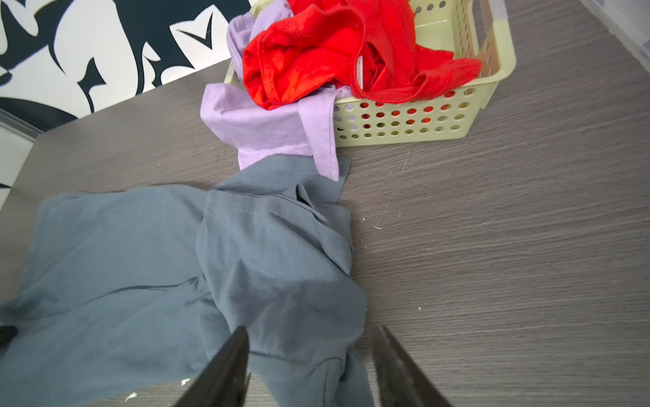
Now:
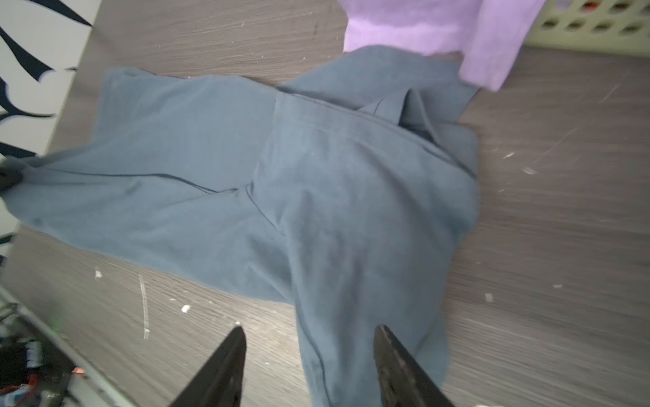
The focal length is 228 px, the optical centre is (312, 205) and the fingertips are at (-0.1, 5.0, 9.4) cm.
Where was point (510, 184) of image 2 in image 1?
[370, 240]
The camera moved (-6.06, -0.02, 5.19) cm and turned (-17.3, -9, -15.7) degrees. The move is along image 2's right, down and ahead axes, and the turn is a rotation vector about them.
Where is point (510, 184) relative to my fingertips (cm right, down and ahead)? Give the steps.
Match in image 1: (370, 240)
Lens distortion: small
Without the rotation = (370, 240) rotated by (17.3, 9, 15.7) degrees = (406, 192)
Shift in x = 406 - 510 = -104 px
Pixels from centre = 406 - 312 = 94 px
Depth = (focal length × move right - pixels from centre × move ahead) / shift = (228 × (-6.06) - 94 × 5.19) / (-104) = (-1381.68 - 487.86) / (-104) = -1869.54 / (-104) = 18.0 cm
Right of the camera ≈ 15.8 cm
Down from the camera ≈ -1.6 cm
Offset = (right, down, depth) - fingertips = (15.8, -1.6, 18.0) - (-0.1, 5.0, 9.4) = (15.9, -6.6, 8.6) cm
Between the fingers? no
